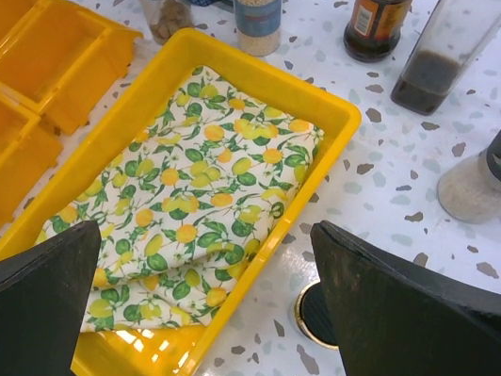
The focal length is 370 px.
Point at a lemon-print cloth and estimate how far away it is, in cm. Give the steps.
Location: (185, 205)
Edge pixels: (89, 330), (246, 95)
Size in pixels = sqrt((246 - 89)^2 + (330 - 95)^2) = 283 px
Physical size ≈ 32.7 cm
Depth = focal length * physical size / size in pixels = 370 * 32.7 / 283 = 42.8 cm
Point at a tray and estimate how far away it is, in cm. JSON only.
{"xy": [146, 366], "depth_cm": 38.3}
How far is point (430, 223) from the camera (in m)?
0.388
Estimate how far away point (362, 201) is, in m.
0.409
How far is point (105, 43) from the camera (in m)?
0.459
